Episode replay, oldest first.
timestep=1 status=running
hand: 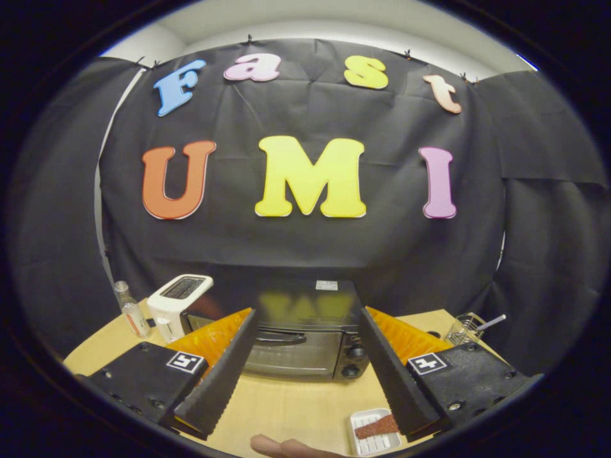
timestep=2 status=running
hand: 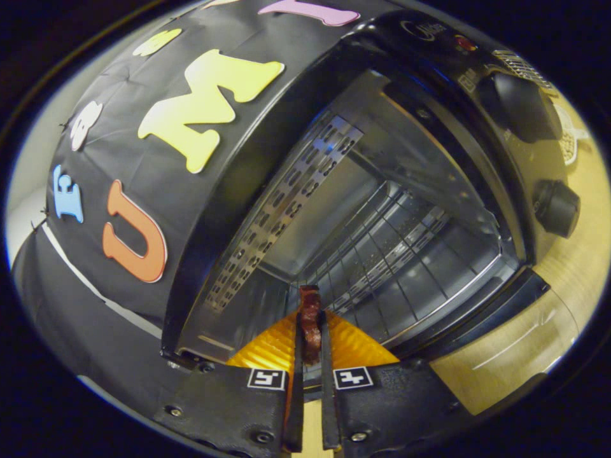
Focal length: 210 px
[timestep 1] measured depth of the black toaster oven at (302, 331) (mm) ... 255
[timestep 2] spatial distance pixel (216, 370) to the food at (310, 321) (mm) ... 72
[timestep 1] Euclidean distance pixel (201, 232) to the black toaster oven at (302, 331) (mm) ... 520
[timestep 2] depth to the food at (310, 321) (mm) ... 116
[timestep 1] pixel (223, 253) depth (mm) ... 629
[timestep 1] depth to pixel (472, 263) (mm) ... 635
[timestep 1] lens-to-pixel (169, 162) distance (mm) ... 580
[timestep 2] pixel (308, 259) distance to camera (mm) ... 322
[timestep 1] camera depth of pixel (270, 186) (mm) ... 613
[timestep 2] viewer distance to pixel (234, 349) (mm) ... 163
